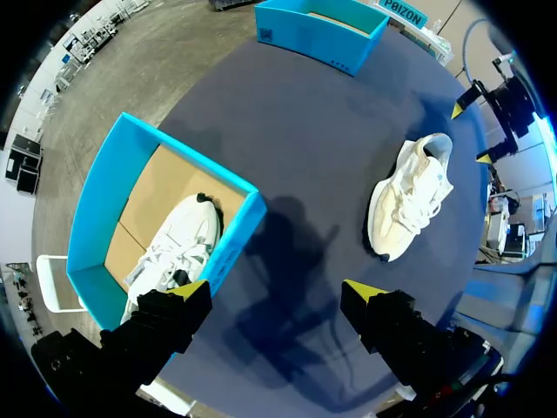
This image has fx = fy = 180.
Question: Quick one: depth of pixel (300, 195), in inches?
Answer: 12.9 inches

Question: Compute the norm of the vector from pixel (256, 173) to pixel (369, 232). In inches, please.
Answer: 9.3 inches

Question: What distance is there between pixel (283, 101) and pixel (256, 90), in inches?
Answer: 2.8 inches

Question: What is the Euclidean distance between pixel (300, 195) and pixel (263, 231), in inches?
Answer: 3.6 inches

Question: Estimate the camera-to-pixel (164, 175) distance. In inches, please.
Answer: 12.9 inches

